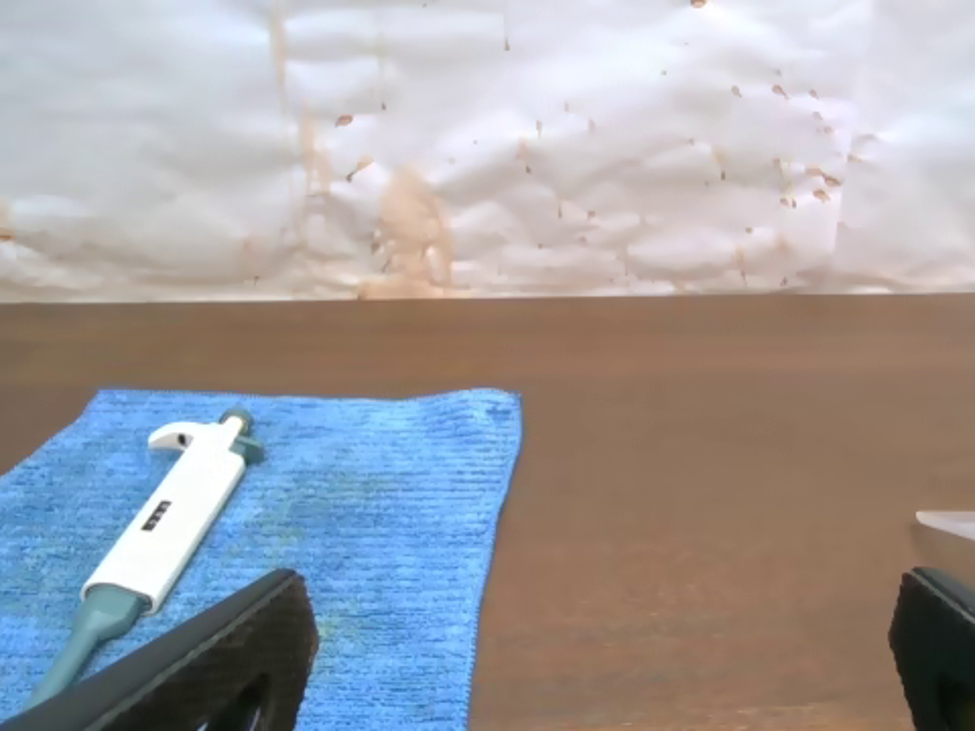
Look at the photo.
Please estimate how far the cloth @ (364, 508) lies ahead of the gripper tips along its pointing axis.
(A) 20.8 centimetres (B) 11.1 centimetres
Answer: A
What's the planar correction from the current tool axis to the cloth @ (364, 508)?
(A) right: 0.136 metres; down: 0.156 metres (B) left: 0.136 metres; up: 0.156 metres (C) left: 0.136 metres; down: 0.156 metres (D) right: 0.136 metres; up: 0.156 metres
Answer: C
